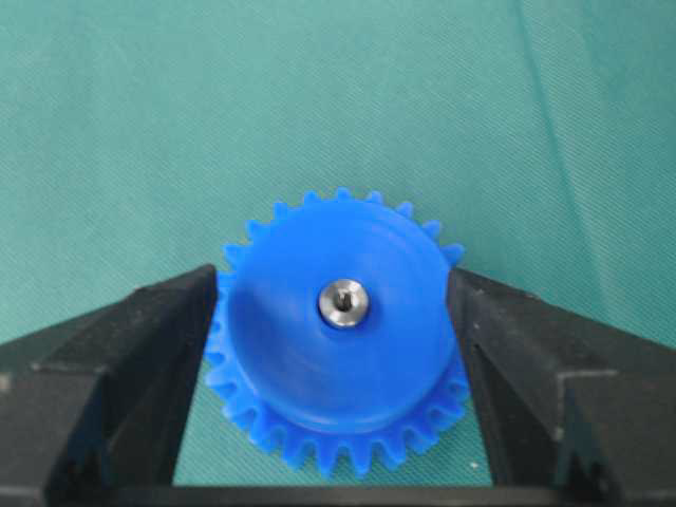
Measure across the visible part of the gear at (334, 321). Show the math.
Actual size ≈ 6.7 cm
Opposite edges: (331, 199), (339, 453)
Apparent size = √((339 - 331)² + (453 - 199)²) = 254 px
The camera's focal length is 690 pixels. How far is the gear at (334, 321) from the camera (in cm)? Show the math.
Distance from the camera = focal length × actual size / apparent size = 690 × 6.7 / 254 = 18.2 cm
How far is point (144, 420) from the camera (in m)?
0.123
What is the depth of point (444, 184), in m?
0.236
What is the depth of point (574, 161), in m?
0.240
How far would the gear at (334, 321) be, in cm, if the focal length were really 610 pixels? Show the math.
Distance from the camera = focal length × actual size / apparent size = 610 × 6.7 / 254 = 16.1 cm
